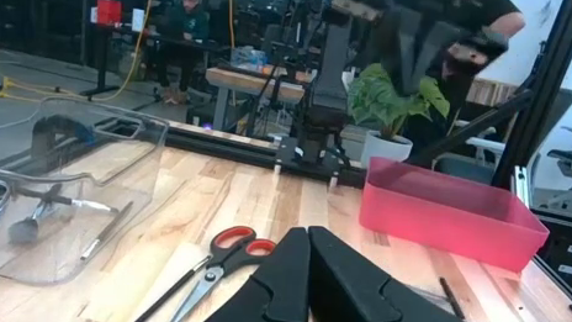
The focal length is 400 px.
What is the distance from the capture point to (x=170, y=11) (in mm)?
3997

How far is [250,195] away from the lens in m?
0.65

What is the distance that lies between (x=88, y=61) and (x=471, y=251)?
15.119ft

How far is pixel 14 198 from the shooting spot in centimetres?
31.5

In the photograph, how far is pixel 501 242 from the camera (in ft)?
1.84

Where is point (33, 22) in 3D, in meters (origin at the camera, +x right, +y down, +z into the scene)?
(-2.720, -1.488, 4.252)

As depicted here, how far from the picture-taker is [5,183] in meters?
0.30

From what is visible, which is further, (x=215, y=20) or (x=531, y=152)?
(x=215, y=20)

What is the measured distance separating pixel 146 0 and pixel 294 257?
177.54 inches

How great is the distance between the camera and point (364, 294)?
2.65 inches

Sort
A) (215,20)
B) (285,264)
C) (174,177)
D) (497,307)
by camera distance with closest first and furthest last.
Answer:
(285,264)
(497,307)
(174,177)
(215,20)

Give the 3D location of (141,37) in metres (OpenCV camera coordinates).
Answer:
(-1.448, -1.227, 3.980)

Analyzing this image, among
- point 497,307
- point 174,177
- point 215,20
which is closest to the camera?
point 497,307

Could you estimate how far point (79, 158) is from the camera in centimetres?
63.1

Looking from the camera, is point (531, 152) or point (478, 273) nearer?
point (478, 273)

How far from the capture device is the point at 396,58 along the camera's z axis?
0.38 m

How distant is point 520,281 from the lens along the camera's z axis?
555 millimetres

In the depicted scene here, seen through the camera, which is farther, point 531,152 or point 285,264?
point 531,152

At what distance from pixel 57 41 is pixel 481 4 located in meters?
4.88

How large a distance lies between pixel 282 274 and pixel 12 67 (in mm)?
5285

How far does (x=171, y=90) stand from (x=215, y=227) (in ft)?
12.69

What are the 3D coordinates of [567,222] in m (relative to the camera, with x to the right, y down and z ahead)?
(0.551, 0.121, 0.787)

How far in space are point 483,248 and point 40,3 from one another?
4.98 m
